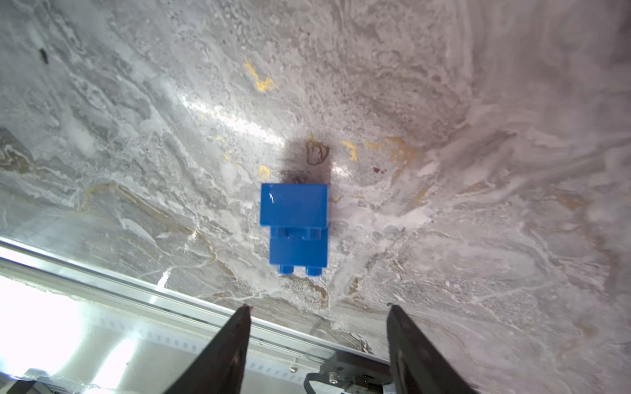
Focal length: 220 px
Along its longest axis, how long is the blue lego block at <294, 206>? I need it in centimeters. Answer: 4.2 centimeters
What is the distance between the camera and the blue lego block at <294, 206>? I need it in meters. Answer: 0.105 meters
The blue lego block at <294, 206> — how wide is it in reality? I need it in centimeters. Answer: 2.9 centimeters
